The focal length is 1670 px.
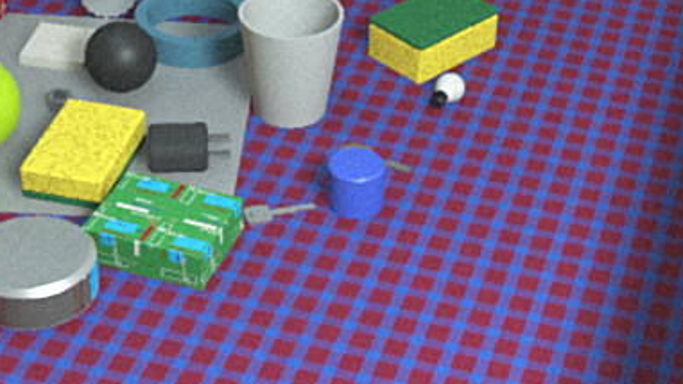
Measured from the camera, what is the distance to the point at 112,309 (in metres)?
1.124

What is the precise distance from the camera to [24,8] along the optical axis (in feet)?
4.702

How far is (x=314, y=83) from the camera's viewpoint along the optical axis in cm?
127.5

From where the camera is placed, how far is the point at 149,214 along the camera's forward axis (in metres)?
1.159

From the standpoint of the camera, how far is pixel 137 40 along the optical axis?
1300 millimetres

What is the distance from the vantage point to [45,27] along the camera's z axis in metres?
1.390

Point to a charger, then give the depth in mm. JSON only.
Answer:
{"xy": [183, 148], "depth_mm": 1232}

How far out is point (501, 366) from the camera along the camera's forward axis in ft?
3.565

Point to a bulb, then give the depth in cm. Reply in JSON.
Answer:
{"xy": [447, 90], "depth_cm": 131.7}

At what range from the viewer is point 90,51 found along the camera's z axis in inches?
51.25
